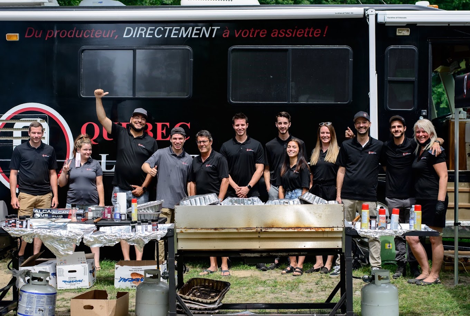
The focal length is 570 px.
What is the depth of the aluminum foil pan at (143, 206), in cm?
567.6
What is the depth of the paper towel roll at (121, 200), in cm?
566.0
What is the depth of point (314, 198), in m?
5.328
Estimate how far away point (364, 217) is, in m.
5.148
